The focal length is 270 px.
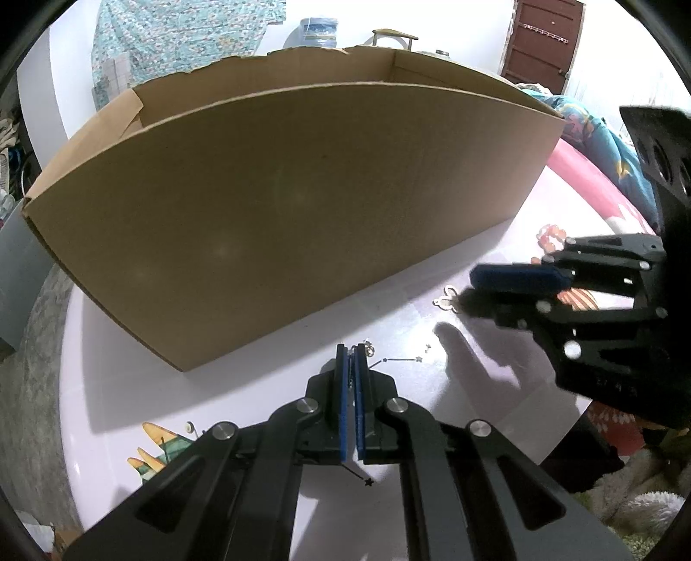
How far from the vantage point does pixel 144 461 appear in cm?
8.7

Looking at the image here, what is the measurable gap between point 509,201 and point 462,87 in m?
0.120

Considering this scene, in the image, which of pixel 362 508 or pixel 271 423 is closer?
pixel 271 423

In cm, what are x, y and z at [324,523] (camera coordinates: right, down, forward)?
(-0.9, 10.2, 8.6)

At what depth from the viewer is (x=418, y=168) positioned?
9.1cm

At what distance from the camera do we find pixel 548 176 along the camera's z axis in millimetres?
251

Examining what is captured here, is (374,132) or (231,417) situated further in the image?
(231,417)

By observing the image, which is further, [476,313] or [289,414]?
[476,313]

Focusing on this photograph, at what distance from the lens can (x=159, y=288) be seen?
71 millimetres

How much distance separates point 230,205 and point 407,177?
6.4cm

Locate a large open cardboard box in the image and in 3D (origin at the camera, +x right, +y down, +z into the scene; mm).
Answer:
(302, 206), at (-13, -27, 79)

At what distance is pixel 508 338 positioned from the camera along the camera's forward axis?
14.3 centimetres

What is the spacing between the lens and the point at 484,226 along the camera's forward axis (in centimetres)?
18.6

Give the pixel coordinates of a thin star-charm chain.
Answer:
[352,365]

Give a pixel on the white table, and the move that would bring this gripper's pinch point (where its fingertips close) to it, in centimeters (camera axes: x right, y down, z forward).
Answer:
[242,401], offset (-5.0, 1.8, -1.5)

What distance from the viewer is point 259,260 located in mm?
88

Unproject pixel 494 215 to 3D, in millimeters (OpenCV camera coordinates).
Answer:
(117, -62, 181)

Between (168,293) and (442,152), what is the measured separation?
0.113 m

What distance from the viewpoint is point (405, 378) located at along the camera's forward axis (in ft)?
0.420
